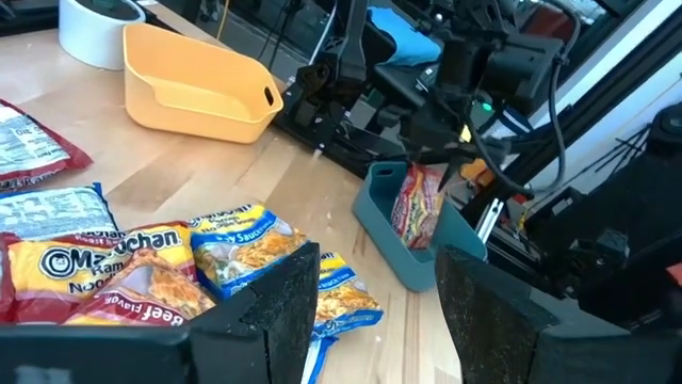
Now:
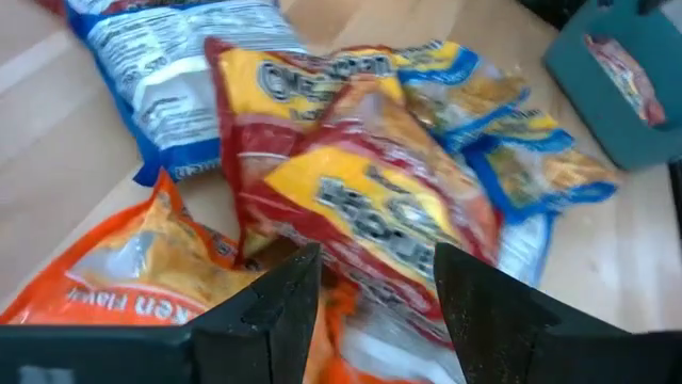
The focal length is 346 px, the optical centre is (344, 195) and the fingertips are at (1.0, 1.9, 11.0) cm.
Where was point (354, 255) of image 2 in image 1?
out of view
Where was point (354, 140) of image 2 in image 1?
[107, 309]
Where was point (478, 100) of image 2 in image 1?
[262, 255]
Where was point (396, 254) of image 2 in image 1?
out of view
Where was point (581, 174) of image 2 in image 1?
[343, 306]
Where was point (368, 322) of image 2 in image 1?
out of view
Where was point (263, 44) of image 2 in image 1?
[67, 226]
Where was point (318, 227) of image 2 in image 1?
out of view
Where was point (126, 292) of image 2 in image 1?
out of view
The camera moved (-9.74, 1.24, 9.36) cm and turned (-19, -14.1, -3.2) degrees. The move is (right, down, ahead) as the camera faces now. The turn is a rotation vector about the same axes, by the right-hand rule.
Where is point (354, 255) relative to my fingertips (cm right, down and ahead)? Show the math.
Match in image 1: out of view, so can't triangulate
Depth ≈ 16.3 cm
Right of the camera = (x - centre x) × depth / focal length = (354 - 344) × 16.3 / 346 = 0.5 cm
Down from the camera = (y - centre y) × depth / focal length = (255 - 195) × 16.3 / 346 = 2.8 cm
From the fingertips = (right, down, depth) - fingertips = (0.5, 2.8, 16.3) - (1.0, 1.9, 11.0) = (-0.5, 0.9, 5.3) cm
Between the fingers? no
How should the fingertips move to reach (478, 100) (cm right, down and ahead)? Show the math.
Match in image 1: (262, 255)
Lens distortion: small
With the camera's turn undone = (262, 255) rotated by (19, 14.1, 3.2) degrees = (349, 136)
Shift in x = 349 - 478 = -129 px
Pixels from centre = 349 - 344 = 5 px
Depth = (focal length × move right - pixels from centre × move ahead) / shift = (346 × (-9.74) - 5 × 9.36) / (-129) = (-3370.04 - 46.8) / (-129) = -3416.84 / (-129) = 26.5 cm
Right of the camera = (x - centre x) × depth / focal length = (478 - 344) × 26.5 / 346 = 10.3 cm
Down from the camera = (y - centre y) × depth / focal length = (100 - 195) × 26.5 / 346 = -7.3 cm
From the fingertips = (right, down, depth) - fingertips = (10.3, -7.3, 26.5) - (1.0, 1.9, 11.0) = (9.3, -9.2, 15.5) cm
Between the fingers? no
